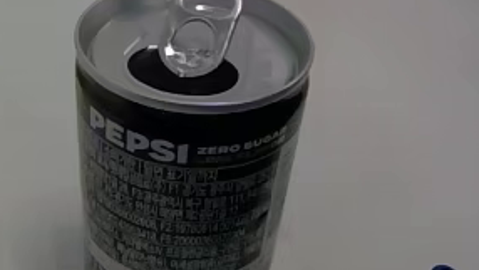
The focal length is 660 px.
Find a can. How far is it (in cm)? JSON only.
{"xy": [193, 193], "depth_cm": 13.7}
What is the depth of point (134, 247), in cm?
15.0
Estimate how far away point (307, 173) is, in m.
0.26
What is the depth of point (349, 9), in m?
0.38
